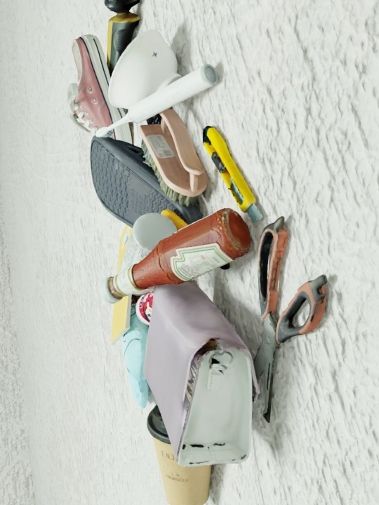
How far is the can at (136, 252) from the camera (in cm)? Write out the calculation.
Opposite edges: (161, 213), (124, 291)
Physical size parallel to the image plane ≈ 11.6 cm
Size in the image = sqrt((161 - 124)^2 + (291 - 213)^2) = 86 px
Focal length ≈ 640 px
Depth = focal length * physical size / size in the image = 640 * 11.6 / 86 = 86.3 cm
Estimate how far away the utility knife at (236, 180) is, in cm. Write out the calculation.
Opposite edges: (205, 127), (259, 221)
Physical size parallel to the image plane ≈ 12.7 cm
Size in the image = sqrt((259 - 205)^2 + (221 - 127)^2) = 108 px
Depth = focal length * physical size / size in the image = 640 * 12.7 / 108 = 75.3 cm
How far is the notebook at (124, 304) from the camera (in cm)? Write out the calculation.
Opposite edges: (129, 227), (119, 338)
Physical size parallel to the image plane ≈ 19.2 cm
Size in the image = sqrt((129 - 119)^2 + (338 - 227)^2) = 111 px
Depth = focal length * physical size / size in the image = 640 * 19.2 / 111 = 110.7 cm
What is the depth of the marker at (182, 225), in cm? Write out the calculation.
Opposite edges: (166, 209), (227, 269)
Physical size parallel to the image plane ≈ 10.9 cm
Size in the image = sqrt((227 - 166)^2 + (269 - 209)^2) = 86 px
Depth = focal length * physical size / size in the image = 640 * 10.9 / 86 = 81.1 cm
